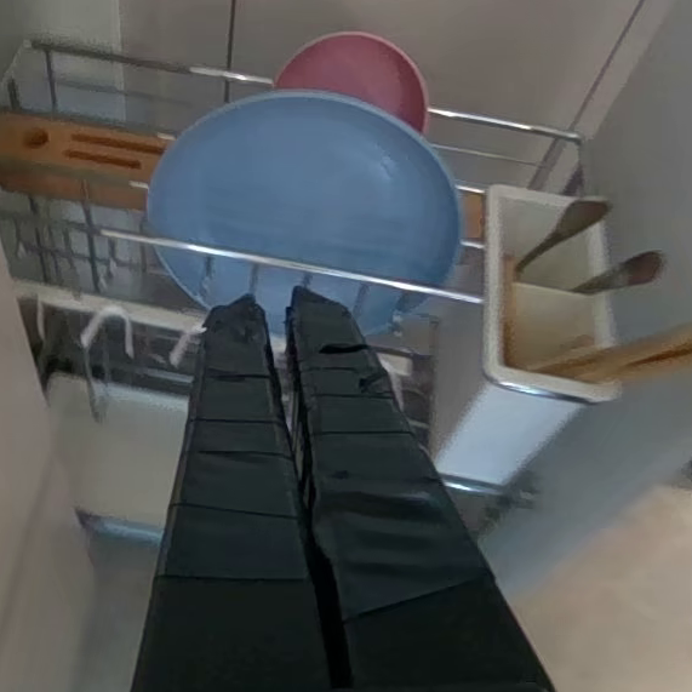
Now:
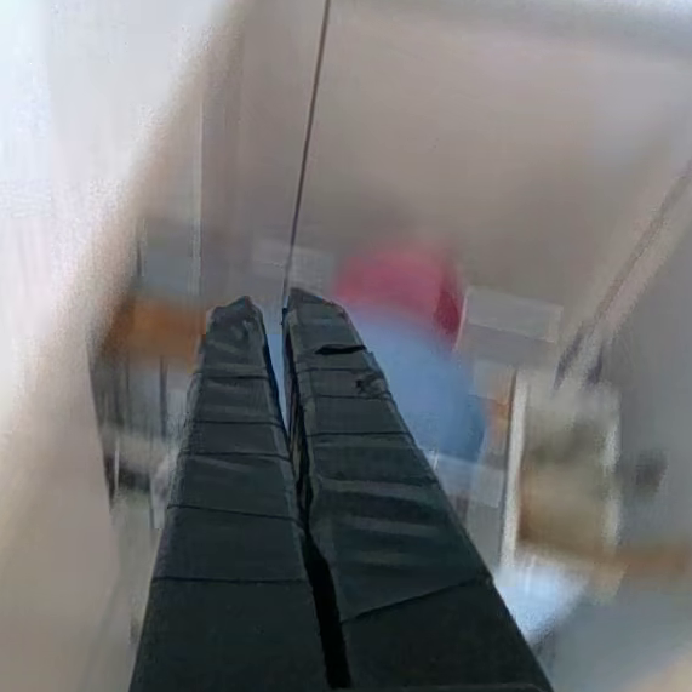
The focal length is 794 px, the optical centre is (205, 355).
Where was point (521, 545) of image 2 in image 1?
[504, 373]
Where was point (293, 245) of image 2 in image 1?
[231, 72]
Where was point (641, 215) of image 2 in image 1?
[620, 3]
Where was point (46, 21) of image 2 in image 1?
out of view
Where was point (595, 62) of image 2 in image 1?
out of view
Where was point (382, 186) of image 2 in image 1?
out of view
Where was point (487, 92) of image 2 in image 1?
out of view
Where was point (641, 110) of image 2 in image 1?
out of view
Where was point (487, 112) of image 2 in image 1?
out of view
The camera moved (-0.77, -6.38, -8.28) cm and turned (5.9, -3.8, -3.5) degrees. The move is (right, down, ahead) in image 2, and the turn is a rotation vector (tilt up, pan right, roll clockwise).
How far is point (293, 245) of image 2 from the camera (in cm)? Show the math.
Same point in image 1: (231, 72)
Lens distortion: small
Without the rotation = (231, 72) rotated by (-5.9, 3.8, 3.5) degrees = (297, 164)
Disparity in y = 164 - 245 = -81 px
Pixels from centre = 164 - 355 = -191 px
Depth = (focal length * move down - pixels from centre * move ahead) / disparity = (794 * (-6.38) - (-191) * (-8.28)) / (-81) = (-5065.72 - 1581.48) / (-81) = -6647.2 / (-81) = 82.1 cm
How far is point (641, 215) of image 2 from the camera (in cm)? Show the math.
Same point in image 1: (620, 3)
Lens distortion: small
Without the rotation = (620, 3) rotated by (-5.9, 3.8, 3.5) degrees = (691, 113)
Disparity in y = 113 - 215 = -102 px
Pixels from centre = 113 - 355 = -242 px
Depth = (focal length * move down - pixels from centre * move ahead) / disparity = (794 * (-6.38) - (-242) * (-8.28)) / (-102) = (-5065.72 - 2003.76) / (-102) = -7069.48 / (-102) = 69.3 cm
